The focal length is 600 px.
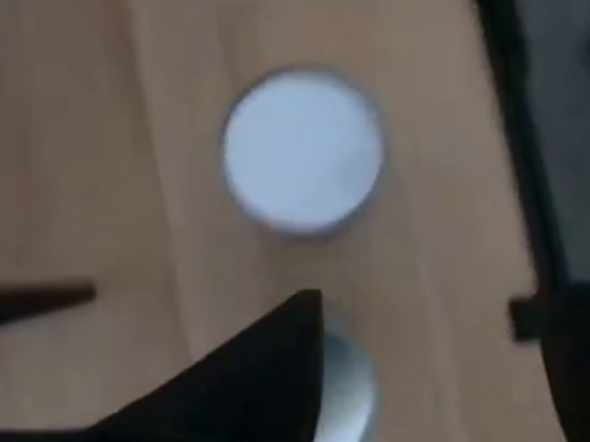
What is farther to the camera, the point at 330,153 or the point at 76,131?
the point at 76,131

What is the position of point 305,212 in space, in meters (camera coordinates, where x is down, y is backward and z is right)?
(-0.003, -0.248, 0.005)

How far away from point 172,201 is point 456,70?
0.590ft

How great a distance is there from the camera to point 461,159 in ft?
1.113

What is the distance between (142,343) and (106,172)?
3.80 inches

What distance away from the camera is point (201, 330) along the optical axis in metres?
0.338

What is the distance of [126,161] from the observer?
348 mm

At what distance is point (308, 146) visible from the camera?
0.822ft

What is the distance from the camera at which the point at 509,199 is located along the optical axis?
33.6 cm

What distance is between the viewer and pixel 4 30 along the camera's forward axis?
35.8 centimetres

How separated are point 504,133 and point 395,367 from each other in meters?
0.150

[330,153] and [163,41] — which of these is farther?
[163,41]

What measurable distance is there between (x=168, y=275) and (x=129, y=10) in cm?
15.2

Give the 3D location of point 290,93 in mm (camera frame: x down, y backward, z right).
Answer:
(-54, -253, -1)

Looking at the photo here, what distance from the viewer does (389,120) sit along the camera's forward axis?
0.343 m

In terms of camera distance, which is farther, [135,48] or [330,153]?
[135,48]

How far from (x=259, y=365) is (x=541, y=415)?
30.4 cm

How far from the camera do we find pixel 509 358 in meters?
0.328

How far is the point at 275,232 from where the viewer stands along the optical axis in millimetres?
341

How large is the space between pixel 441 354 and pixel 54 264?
0.218 m

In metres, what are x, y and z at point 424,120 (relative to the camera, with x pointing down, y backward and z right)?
(-0.059, -0.342, 0.076)
